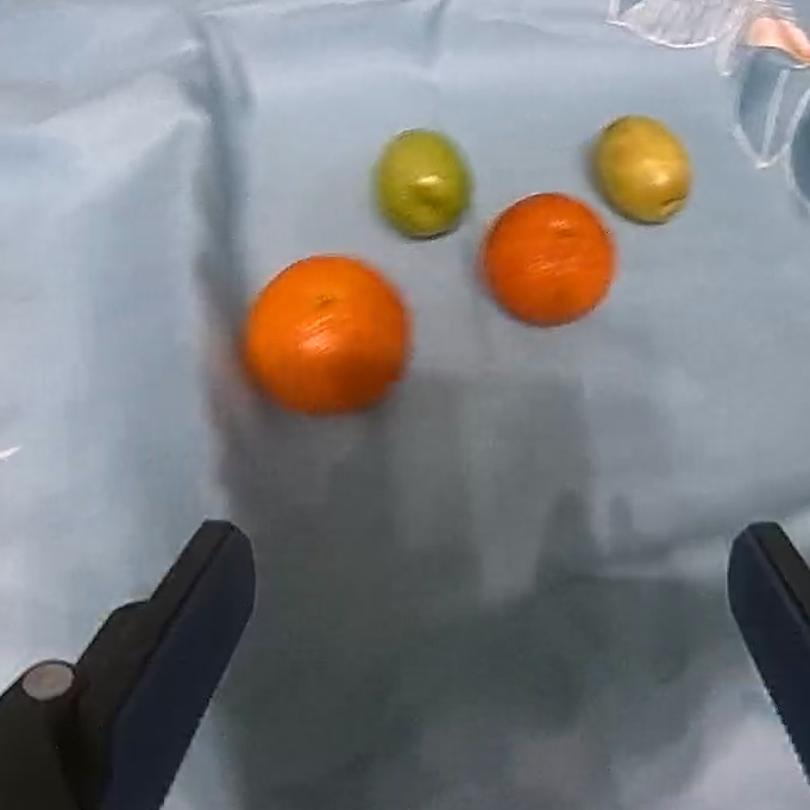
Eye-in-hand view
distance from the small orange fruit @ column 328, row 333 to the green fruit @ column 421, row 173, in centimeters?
My estimate is 7.7 cm.
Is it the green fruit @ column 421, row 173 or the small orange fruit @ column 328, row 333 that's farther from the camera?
I think the green fruit.
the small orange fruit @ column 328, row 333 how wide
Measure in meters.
My estimate is 0.044 m.
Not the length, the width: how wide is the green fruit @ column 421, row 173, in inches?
1.3 in, roughly.
